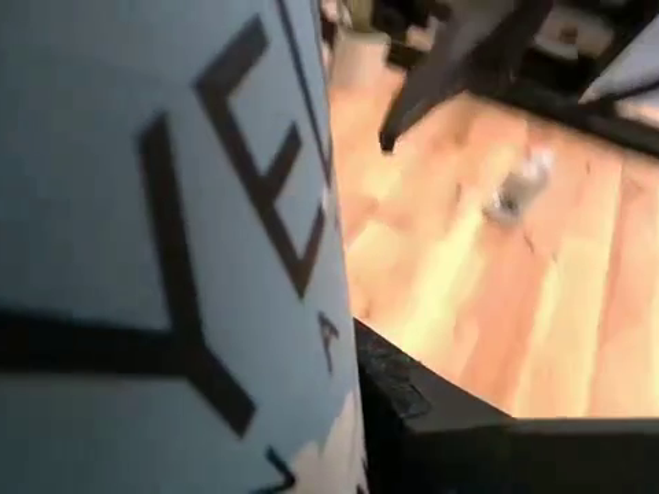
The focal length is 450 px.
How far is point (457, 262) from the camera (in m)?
0.424
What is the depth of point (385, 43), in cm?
60.3
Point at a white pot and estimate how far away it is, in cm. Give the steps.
Pixel: (360, 47)
Endpoints: (332, 56), (385, 63)
Span in pixels = √((385 − 332)² + (63 − 56)²) = 53 px
True span ≈ 7.6 cm
Distance = focal length × true span / span in pixels = 450 × 7.6 / 53 = 64.5 cm
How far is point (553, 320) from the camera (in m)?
0.386
